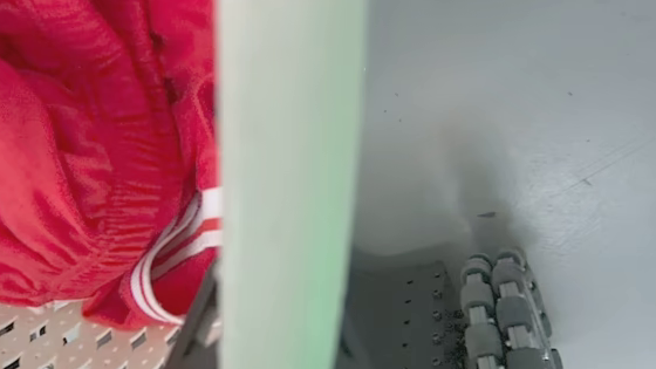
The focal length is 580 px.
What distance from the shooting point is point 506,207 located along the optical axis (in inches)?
15.18

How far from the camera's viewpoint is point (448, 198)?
37.9cm

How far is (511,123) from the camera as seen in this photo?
1.277 feet

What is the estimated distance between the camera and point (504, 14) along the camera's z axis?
0.400 meters

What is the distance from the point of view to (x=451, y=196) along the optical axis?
0.379 m

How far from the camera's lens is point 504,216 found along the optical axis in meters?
0.387
